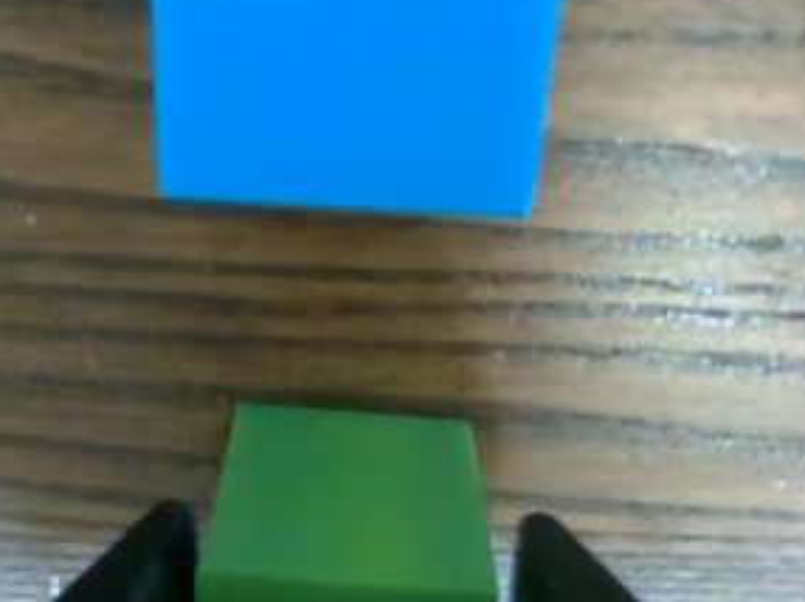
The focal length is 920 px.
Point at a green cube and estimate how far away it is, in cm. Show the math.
Location: (350, 597)
Opposite edges: (198, 585), (496, 585)
Size in pixels = 496 - 198 = 298 px
Real size ≈ 2.5 cm
Depth = focal length * real size / size in pixels = 920 * 2.5 / 298 = 7.7 cm
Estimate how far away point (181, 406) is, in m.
0.101
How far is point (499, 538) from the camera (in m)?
0.107
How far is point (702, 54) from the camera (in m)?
0.085
